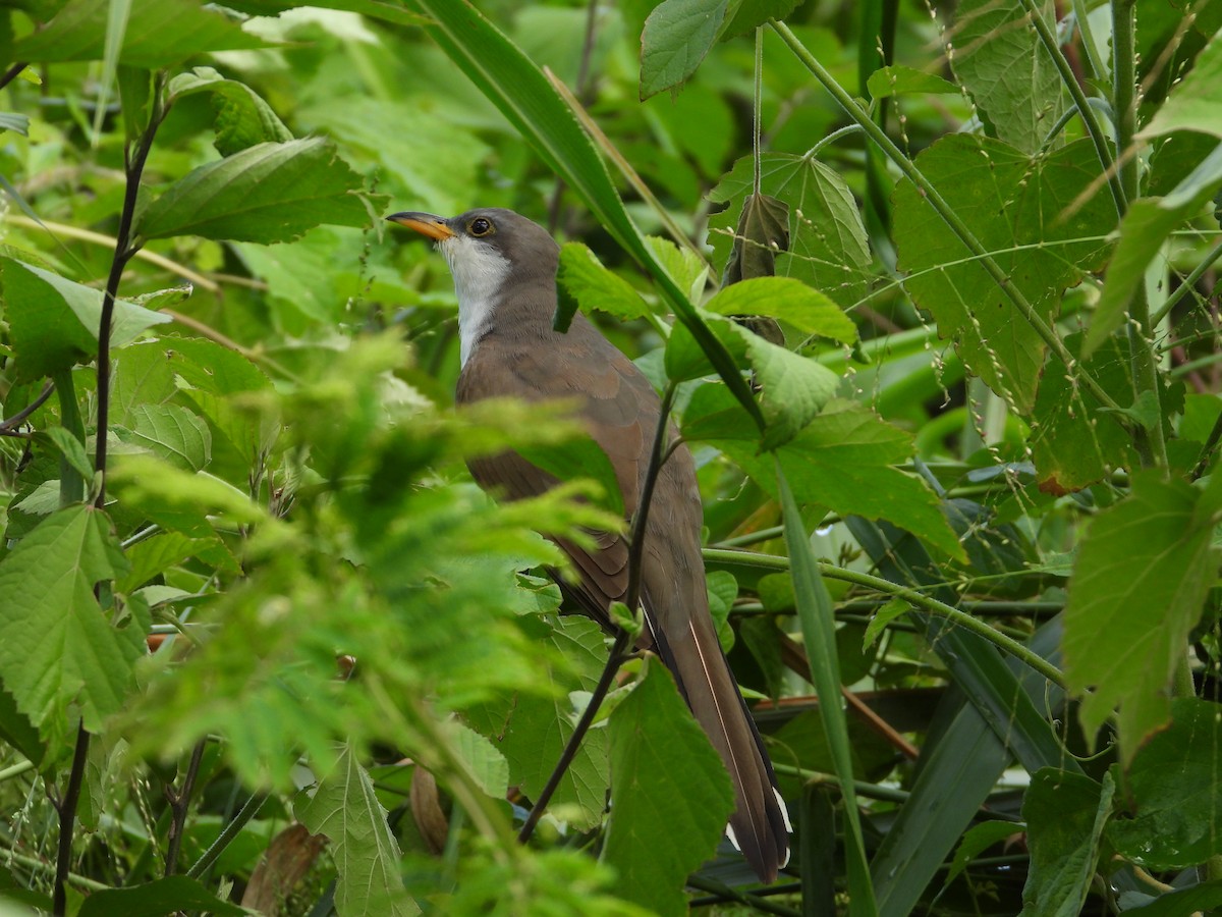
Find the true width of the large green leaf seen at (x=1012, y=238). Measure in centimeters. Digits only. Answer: 8.0
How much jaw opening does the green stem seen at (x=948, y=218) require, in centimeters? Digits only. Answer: 0.3
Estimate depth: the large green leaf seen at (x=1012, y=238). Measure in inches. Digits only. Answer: 25.7
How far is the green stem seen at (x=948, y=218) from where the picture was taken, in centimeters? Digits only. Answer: 60.2
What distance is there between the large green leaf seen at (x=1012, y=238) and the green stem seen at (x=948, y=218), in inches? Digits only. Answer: 2.3
